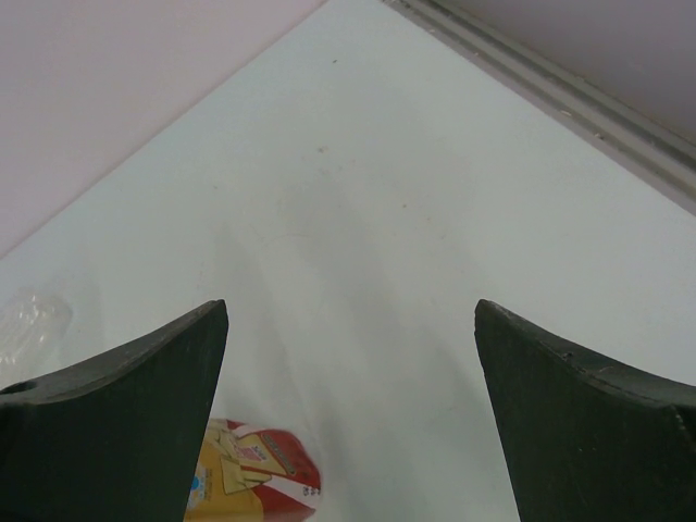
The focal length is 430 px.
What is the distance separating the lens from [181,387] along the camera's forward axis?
0.365ft

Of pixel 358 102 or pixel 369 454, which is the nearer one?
pixel 369 454

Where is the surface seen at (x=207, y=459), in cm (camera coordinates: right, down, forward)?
(-7.1, 9.5, 20.5)

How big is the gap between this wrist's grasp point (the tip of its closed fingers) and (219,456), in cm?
12.5

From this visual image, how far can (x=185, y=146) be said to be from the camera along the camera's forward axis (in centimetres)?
55.7

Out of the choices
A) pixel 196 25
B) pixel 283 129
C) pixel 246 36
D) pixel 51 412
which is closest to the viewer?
pixel 51 412

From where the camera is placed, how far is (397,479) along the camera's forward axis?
11.10 inches

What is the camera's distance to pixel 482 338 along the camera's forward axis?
14.2 cm

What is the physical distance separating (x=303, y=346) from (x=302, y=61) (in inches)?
14.78

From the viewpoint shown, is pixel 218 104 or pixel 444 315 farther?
pixel 218 104

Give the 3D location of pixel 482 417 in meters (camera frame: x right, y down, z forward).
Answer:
(0.085, 0.101, 0.279)

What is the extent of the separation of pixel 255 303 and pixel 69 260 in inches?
12.58

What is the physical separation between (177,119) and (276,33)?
0.604 feet

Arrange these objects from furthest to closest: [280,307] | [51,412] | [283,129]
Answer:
[283,129], [280,307], [51,412]

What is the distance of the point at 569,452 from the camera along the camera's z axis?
84mm

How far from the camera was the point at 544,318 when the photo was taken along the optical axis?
29.1 centimetres

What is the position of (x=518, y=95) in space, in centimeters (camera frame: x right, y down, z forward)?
(15.0, -15.3, 38.4)

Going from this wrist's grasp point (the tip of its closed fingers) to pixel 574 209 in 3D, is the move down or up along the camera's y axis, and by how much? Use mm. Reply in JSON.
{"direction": "up", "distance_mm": 57}

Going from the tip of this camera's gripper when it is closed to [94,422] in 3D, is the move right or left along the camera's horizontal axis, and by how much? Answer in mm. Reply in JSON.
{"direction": "left", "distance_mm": 45}

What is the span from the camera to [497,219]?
1.105ft

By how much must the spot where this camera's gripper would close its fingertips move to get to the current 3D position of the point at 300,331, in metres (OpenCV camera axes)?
(-0.043, 0.040, 0.213)

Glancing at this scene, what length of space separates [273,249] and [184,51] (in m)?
0.330

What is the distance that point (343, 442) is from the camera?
0.307 meters

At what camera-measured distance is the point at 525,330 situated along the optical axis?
0.366ft

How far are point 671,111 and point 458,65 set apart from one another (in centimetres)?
19.1

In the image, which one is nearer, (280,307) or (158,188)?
(280,307)

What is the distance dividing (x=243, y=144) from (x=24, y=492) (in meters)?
0.489
